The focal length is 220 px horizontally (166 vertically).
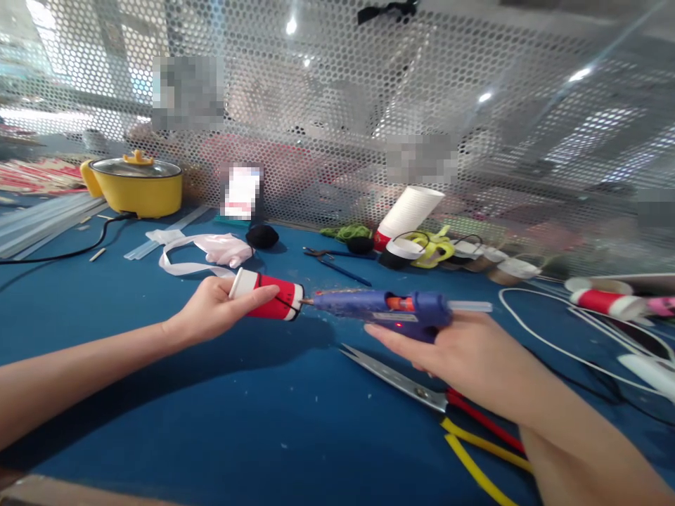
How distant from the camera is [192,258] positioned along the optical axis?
34.7 centimetres

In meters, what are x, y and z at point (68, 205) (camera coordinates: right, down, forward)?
(-0.559, -0.133, 0.334)

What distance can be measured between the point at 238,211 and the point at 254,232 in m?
0.121

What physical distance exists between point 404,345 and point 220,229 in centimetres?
46.2

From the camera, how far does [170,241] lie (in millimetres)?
354

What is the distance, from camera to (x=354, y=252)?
1.821 feet

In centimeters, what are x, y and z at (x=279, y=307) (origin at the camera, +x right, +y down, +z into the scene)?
(-6.0, 7.4, 22.5)

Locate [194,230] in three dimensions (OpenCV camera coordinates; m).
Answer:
(-0.315, -0.068, 0.432)

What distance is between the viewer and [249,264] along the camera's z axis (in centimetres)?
39.3

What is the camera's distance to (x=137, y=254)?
1.002 feet

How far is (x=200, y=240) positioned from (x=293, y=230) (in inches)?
10.97

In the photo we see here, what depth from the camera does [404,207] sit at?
1.713 feet

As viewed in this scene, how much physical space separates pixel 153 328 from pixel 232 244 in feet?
0.702

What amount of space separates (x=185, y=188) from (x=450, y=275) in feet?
2.384

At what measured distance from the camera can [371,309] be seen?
183 millimetres

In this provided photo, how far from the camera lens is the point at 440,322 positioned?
0.560 ft

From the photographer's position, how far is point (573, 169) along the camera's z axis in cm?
175.7

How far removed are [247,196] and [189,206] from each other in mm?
187
